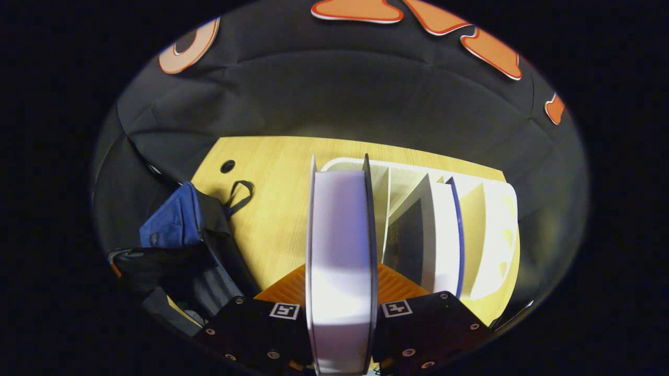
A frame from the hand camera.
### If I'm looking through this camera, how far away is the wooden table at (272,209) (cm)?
37.1 cm

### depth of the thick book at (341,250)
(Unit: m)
0.097 m

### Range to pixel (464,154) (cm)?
38.4 cm

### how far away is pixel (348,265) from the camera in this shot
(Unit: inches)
3.6 in

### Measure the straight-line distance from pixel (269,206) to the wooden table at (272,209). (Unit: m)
0.011 m

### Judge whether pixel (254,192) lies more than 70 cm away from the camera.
nope

